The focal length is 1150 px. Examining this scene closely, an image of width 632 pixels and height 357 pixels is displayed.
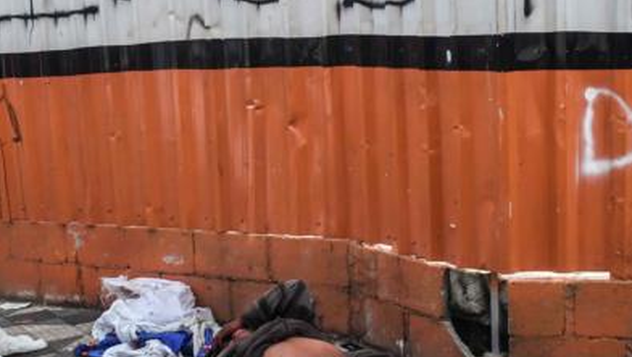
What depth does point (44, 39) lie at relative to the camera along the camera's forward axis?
688cm

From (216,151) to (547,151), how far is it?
6.78ft

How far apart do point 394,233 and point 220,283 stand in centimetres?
127

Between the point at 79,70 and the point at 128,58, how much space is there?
403 millimetres

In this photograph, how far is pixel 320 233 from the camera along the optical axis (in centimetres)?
568

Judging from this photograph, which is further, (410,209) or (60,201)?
(60,201)

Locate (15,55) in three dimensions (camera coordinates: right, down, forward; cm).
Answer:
(-181, -73, 709)

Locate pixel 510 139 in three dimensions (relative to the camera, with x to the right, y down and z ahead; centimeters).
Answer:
(79, -16, 469)

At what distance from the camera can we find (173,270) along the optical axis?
6.38m

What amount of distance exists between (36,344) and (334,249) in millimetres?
1676

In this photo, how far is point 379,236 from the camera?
5.37 m

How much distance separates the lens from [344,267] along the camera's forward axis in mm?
5563

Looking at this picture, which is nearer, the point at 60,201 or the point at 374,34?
the point at 374,34

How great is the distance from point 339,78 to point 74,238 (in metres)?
2.19

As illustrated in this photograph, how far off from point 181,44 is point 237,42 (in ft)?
1.34

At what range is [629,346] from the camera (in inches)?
182

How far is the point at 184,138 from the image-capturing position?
626 centimetres

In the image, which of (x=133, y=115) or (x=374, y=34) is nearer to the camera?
(x=374, y=34)

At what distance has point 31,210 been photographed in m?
7.07

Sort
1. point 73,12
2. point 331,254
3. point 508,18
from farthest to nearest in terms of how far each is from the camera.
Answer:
point 73,12, point 331,254, point 508,18

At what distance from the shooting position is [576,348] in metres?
4.68

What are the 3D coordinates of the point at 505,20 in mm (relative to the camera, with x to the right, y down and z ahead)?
(766, -637, 4661)

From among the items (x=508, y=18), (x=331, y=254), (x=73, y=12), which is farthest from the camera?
(x=73, y=12)
